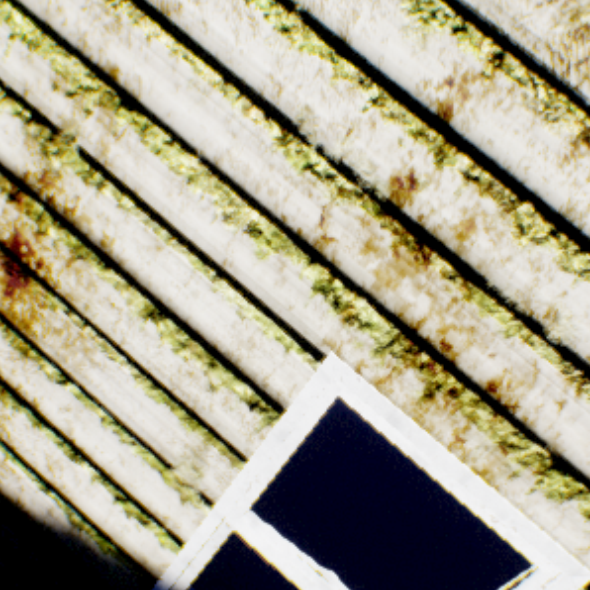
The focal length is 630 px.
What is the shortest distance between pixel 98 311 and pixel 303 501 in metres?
3.48

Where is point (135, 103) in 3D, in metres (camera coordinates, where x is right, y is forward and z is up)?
(-0.48, 2.09, 0.57)

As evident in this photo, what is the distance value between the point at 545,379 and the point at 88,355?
5.26 ft

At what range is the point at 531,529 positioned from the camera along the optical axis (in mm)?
1772

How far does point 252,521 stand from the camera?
225cm

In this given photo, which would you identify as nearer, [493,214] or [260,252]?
[493,214]

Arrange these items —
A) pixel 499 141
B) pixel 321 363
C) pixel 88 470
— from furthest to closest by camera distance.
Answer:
pixel 88 470 > pixel 321 363 > pixel 499 141

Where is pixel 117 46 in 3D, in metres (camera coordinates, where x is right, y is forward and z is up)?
(-0.52, 2.08, 0.73)

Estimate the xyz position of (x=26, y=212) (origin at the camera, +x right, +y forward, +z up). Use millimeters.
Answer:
(-920, 2367, 270)

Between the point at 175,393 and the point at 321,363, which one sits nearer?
the point at 321,363

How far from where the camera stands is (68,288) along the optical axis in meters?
2.36

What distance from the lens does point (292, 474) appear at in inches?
216

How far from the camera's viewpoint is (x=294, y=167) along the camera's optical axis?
1.90 metres

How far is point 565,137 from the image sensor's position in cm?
157

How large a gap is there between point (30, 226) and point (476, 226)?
61.4 inches

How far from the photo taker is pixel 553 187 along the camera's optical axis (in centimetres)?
160

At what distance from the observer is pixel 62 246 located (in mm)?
2333

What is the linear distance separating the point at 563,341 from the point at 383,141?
0.74m

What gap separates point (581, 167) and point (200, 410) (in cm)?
143

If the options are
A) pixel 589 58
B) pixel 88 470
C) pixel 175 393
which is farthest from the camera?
pixel 88 470

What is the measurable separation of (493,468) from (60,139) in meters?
1.75

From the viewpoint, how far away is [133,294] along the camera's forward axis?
7.36 feet
